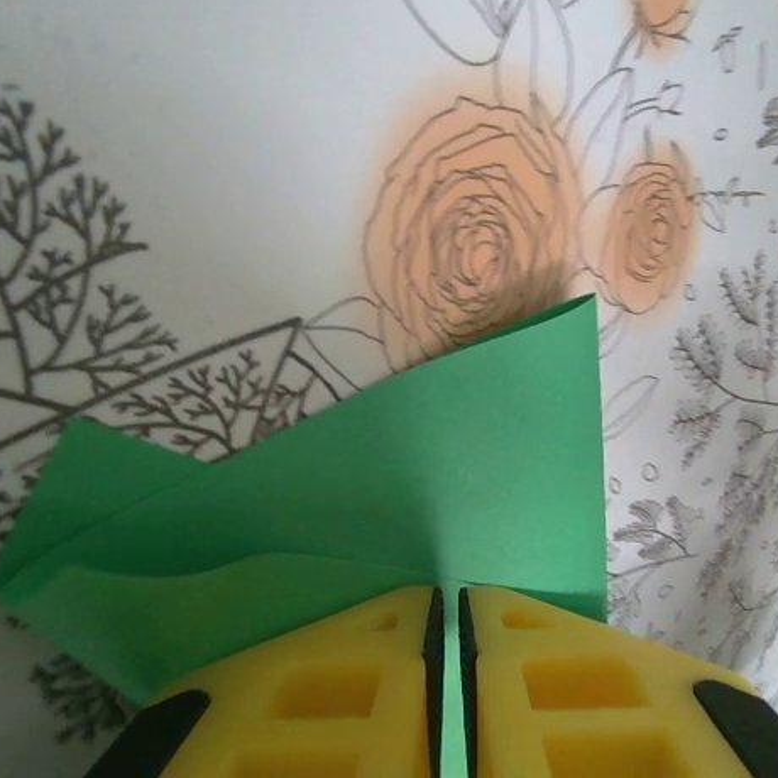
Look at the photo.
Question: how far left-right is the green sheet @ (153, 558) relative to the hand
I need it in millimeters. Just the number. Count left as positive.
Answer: 30

